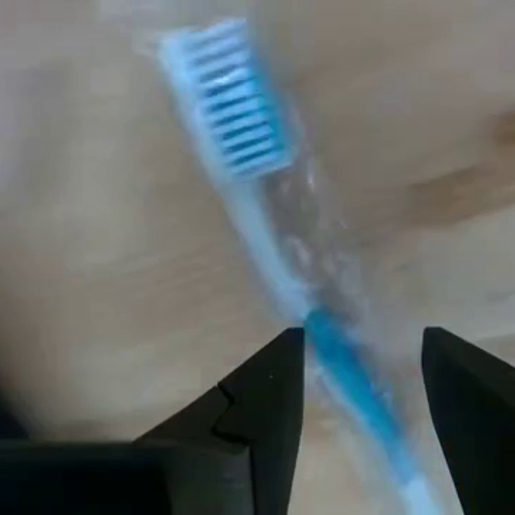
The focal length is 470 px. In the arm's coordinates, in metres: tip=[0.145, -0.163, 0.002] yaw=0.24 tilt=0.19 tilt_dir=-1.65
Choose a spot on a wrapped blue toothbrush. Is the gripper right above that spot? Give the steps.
Wrapped blue toothbrush: pixel (285, 245)
Where the gripper would land: (360, 301)
Gap right in the image: about -0.020 m
Gap up in the image: about 0.016 m
Image right, in the arm's axes = (cos(yaw), sin(yaw)) = (cos(0.24), sin(0.24)) = (0.971, 0.238)
Image up, in the arm's axes = (-sin(yaw), cos(yaw)) = (-0.238, 0.971)
Move = gap right * image right + gap up * image up = -0.020 * (0.971, 0.238) + 0.016 * (-0.238, 0.971) = (-0.023, 0.011) m
New position = tip + move = (0.145, -0.163) + (-0.023, 0.011) = (0.122, -0.152) m
Distance to move = sqrt((-0.023)^2 + 0.011^2) = 0.025 m
Lined up (within 0.02 m)? 0.025 >= 0.02, so no
